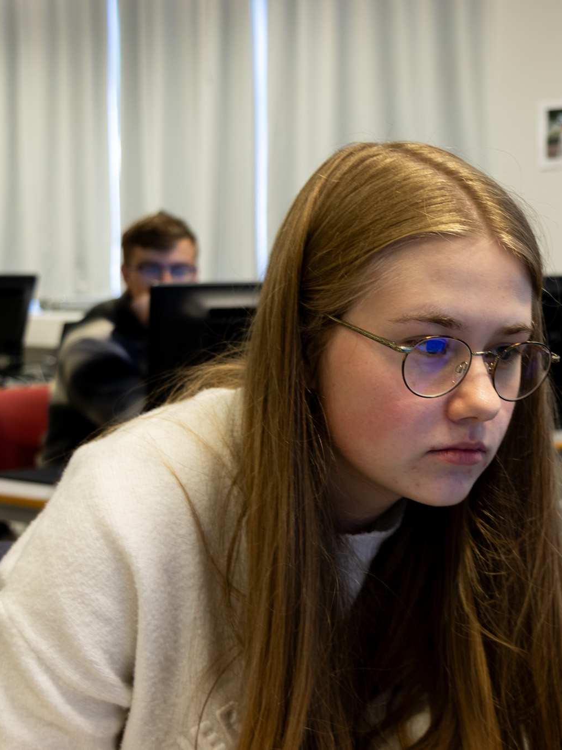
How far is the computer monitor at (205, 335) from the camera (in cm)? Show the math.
Endpoints: (158, 285), (157, 406)
Real size ≈ 26.0 cm
Size in the image = √((158 - 157)² + (406 - 285)²) = 121 px
Focal length ≈ 910 px
Distance from the camera = focal length · real size / size in the image = 910 · 26.0 / 121 = 195.5 cm
